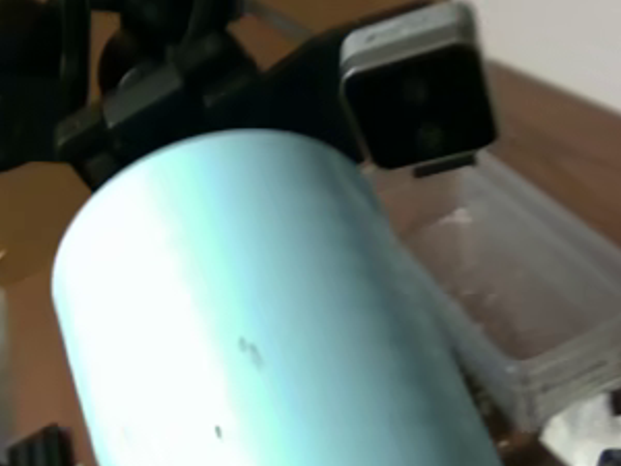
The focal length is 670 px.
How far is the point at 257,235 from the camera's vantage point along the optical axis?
10.7 centimetres

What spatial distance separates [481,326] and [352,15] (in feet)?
1.765

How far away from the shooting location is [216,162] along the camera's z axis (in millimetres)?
115

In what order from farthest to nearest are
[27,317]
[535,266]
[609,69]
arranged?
[27,317]
[609,69]
[535,266]

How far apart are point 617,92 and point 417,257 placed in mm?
322

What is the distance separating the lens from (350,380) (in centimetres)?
9.8

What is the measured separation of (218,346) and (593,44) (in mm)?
841

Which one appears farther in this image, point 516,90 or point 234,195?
point 516,90

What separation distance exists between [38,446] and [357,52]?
0.615 meters

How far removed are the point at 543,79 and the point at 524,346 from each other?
0.468 meters

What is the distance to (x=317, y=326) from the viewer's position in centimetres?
10.1

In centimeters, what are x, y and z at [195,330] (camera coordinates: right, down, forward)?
(-1.7, 1.4, 9.8)

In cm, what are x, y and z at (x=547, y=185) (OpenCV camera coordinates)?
(25.9, -5.2, 77.1)

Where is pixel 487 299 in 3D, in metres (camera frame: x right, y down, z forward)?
(0.169, 0.065, 0.665)

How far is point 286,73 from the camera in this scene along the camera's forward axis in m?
0.215

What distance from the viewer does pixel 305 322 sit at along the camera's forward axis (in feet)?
0.332

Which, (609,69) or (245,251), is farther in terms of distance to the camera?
(609,69)

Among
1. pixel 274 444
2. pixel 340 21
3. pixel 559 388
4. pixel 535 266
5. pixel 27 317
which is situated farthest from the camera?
pixel 340 21

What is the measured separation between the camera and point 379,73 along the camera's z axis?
204 mm

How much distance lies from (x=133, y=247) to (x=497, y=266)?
62.7 cm

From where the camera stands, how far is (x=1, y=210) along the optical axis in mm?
936

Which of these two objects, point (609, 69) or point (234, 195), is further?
point (609, 69)

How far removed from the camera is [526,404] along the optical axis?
0.513 metres
